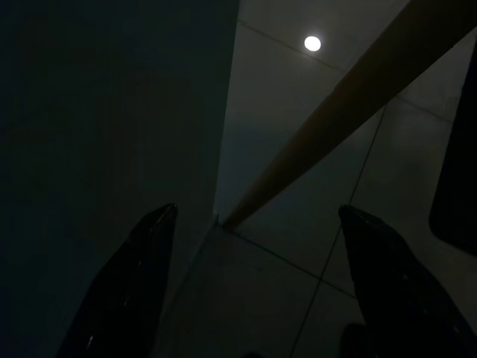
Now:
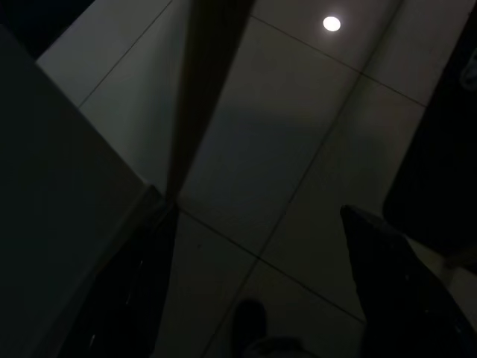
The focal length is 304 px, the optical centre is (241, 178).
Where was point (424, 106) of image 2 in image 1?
[452, 124]
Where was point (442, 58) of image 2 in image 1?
[462, 79]
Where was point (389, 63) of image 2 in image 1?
[416, 85]
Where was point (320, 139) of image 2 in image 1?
[363, 159]
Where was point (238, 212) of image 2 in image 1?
[296, 234]
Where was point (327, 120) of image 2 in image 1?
[367, 140]
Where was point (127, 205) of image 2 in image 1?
[199, 235]
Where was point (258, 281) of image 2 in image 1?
[324, 302]
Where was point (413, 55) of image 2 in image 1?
[436, 77]
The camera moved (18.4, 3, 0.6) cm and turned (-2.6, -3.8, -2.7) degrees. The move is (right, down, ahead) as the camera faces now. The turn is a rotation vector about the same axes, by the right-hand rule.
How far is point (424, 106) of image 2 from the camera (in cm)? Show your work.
Match in image 1: (452, 124)
Lens distortion: small
Without the rotation = (452, 124) rotated by (2.6, 3.8, 2.7) degrees = (488, 118)
Disparity in x = 488 - 424 = 64 px
Pixels from centre = 488 - 241 = 247 px
Depth = (focal length * move right - pixels from centre * move ahead) / disparity = (304 * 18.4 - 247 * 0.6) / 64 = (5593.6 - 148.2) / 64 = 5445.4 / 64 = 85.1 cm
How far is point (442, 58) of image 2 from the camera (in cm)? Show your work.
Match in image 1: (462, 79)
Lens distortion: small
Without the rotation = (462, 79) rotated by (2.6, 3.8, 2.7) degrees = (504, 69)
Disparity in x = 504 - 442 = 62 px
Pixels from centre = 504 - 241 = 263 px
Depth = (focal length * move right - pixels from centre * move ahead) / disparity = (304 * 18.4 - 263 * 0.6) / 62 = (5593.6 - 157.8) / 62 = 5435.8 / 62 = 87.7 cm
